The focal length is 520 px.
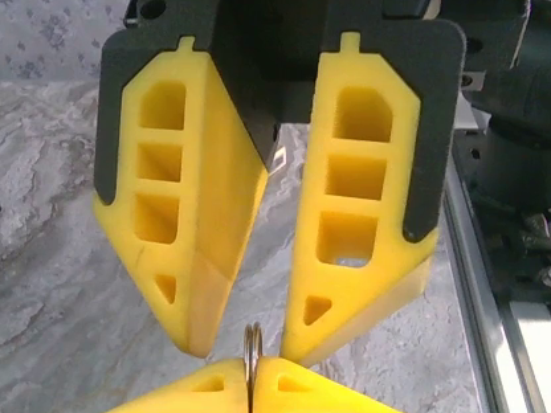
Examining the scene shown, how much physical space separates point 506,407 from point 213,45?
0.832 ft

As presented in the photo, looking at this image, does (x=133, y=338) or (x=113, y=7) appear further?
(x=113, y=7)

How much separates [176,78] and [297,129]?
0.410 metres

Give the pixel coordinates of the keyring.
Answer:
[253,355]

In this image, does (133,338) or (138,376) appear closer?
(138,376)

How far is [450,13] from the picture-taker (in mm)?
125

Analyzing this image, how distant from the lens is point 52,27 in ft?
2.275

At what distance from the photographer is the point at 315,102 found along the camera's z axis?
3.93 inches

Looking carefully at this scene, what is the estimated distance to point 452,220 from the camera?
39.7cm

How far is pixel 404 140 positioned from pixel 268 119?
6.4 cm

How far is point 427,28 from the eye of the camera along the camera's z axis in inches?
3.78

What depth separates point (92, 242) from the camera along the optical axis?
1.274ft

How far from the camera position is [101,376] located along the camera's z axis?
295 millimetres

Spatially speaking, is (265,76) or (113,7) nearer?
(265,76)

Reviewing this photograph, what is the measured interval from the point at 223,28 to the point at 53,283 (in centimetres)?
29.5

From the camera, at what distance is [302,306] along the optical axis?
0.099 metres

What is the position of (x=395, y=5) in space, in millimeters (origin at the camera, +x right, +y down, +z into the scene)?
(22, -38, 98)

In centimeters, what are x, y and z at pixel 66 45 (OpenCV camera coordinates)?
(-29.5, -22.8, 70.9)
